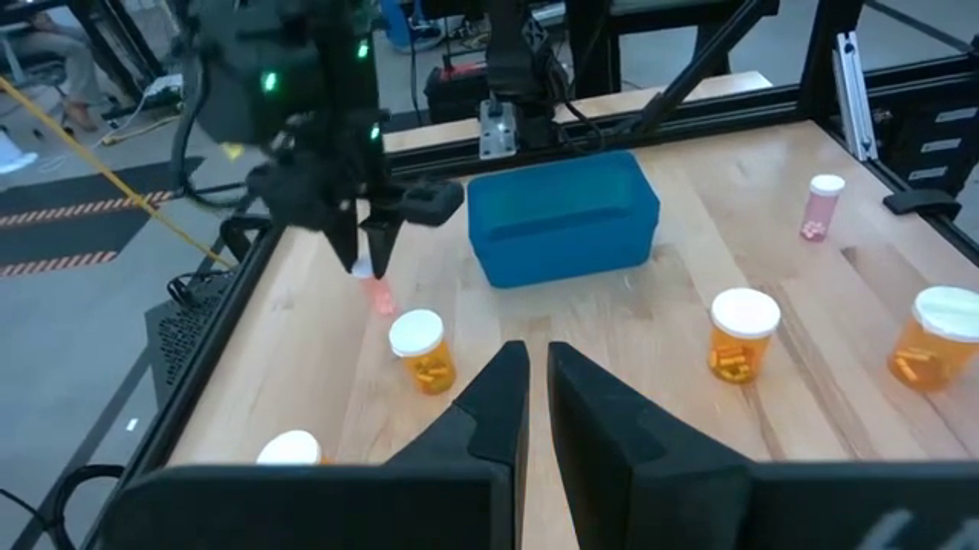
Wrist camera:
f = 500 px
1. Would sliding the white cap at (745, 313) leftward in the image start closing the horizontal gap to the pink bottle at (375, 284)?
Yes.
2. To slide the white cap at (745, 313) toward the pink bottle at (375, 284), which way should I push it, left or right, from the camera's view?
Left.
